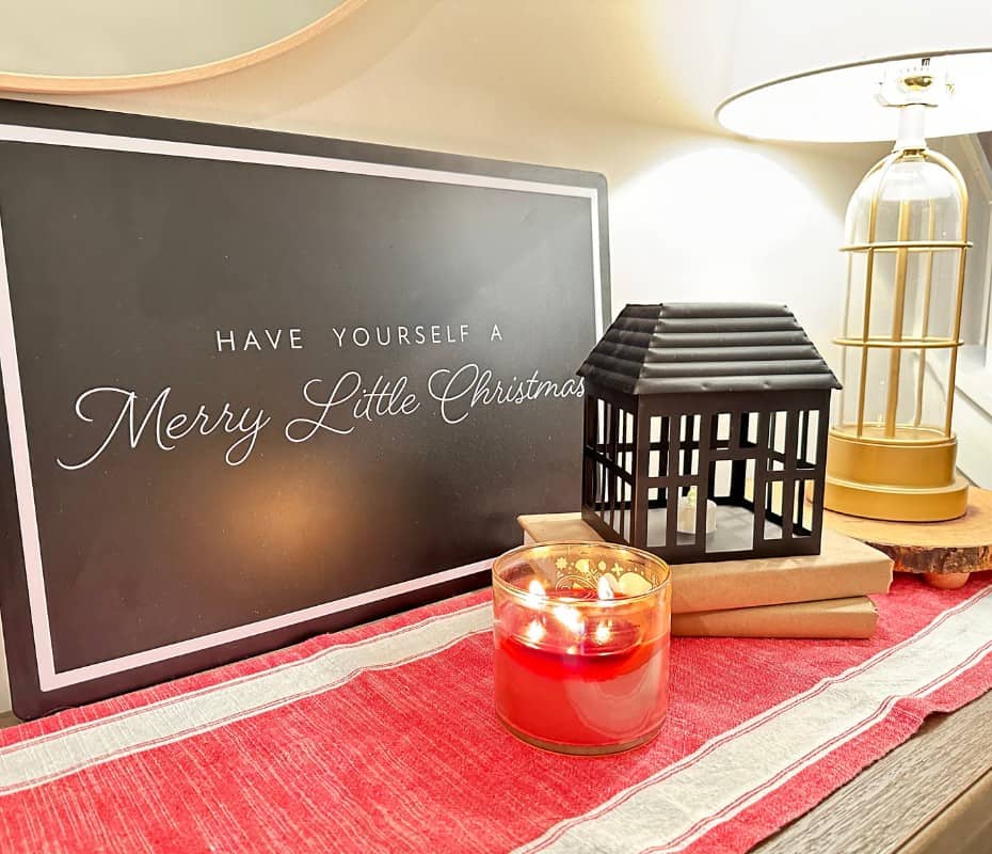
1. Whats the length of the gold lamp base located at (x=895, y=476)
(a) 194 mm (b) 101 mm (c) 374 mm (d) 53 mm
b
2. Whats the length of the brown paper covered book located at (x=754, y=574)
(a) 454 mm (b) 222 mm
b
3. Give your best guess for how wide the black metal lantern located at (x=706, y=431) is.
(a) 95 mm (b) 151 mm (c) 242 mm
b
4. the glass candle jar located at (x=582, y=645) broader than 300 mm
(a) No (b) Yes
a
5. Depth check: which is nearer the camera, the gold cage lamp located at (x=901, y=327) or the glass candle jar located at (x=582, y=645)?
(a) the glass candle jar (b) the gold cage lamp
a
